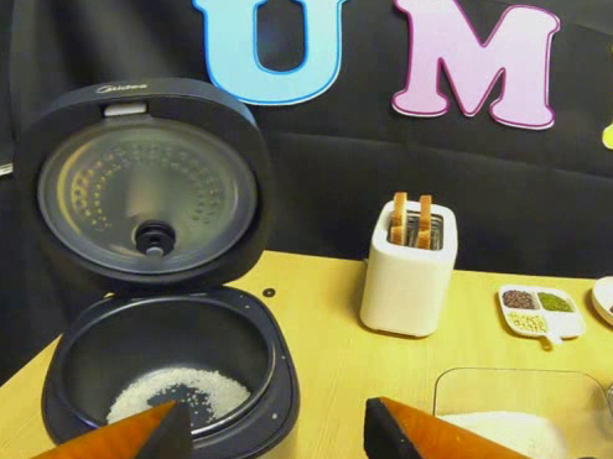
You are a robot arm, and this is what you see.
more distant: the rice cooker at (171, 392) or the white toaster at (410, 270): The white toaster
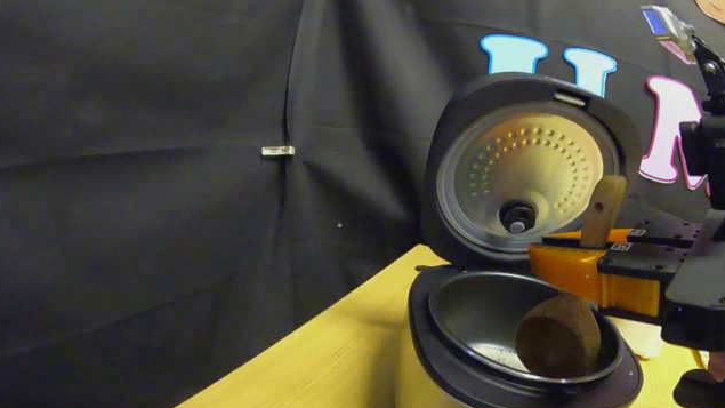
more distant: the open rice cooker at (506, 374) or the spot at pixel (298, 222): The spot at pixel (298, 222)
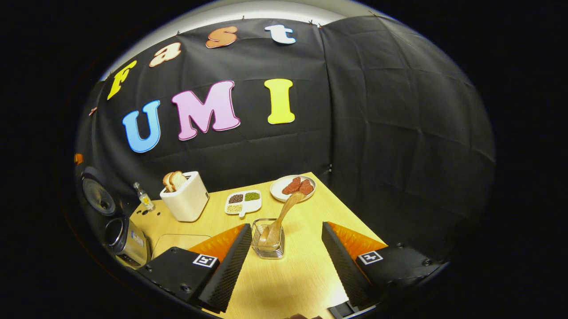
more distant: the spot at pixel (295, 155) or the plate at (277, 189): The spot at pixel (295, 155)
